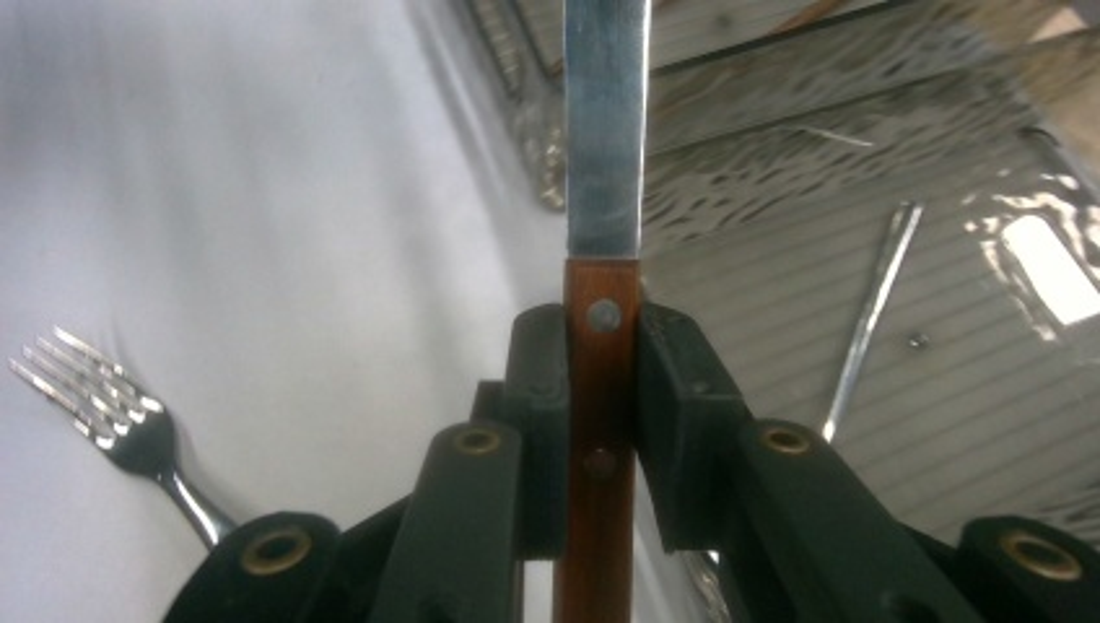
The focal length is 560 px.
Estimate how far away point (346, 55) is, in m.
0.270
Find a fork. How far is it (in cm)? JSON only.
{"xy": [123, 421], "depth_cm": 20.6}
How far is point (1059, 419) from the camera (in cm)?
22.8
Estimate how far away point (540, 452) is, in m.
0.072
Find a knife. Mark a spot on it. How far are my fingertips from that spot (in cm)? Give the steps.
Where the fingertips would meet: pixel (593, 354), depth ≈ 11.2 cm
Knife: pixel (605, 151), depth ≈ 8.5 cm
Ahead = object depth − fingertip depth = 8.5 − 11.2 = -2.7 cm
Right of the fingertips ≈ 0.0 cm
Down from the fingertips ≈ -3.3 cm
Straight-line distance = √(ahead² + right² + down²) = √((-2.7)² + 0.0² + (-3.3)²) = 4.3 cm
